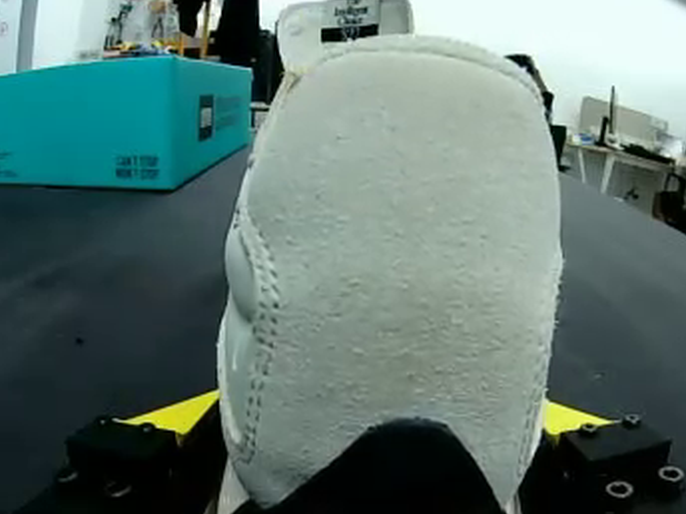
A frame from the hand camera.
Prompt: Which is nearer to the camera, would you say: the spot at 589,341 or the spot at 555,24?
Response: spot at 589,341

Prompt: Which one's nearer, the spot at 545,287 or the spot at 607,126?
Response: spot at 545,287

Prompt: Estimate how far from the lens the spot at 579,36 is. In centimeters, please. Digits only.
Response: 272

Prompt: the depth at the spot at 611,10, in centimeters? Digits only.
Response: 260

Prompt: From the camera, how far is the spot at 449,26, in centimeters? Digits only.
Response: 277

